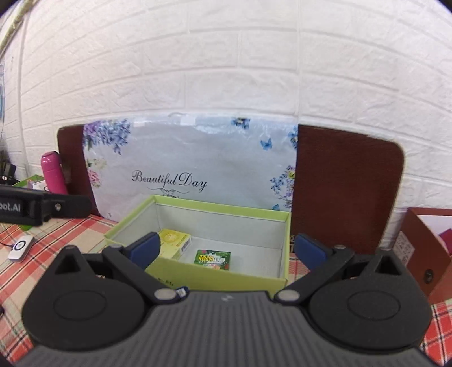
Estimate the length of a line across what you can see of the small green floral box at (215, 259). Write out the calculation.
True size ≈ 6.1 cm
Endpoints: (194, 257), (229, 261)
Size in the image = √((229 - 194)² + (261 - 257)²) = 35 px
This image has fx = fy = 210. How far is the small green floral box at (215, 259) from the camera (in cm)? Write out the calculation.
Depth = focal length · true size / size in the image = 210 · 6.1 / 35 = 36.6 cm
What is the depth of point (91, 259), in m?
0.074
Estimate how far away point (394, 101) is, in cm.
26.2
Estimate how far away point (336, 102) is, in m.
0.298
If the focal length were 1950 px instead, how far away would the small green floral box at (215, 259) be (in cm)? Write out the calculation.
Depth = focal length · true size / size in the image = 1950 · 6.1 / 35 = 339.9 cm
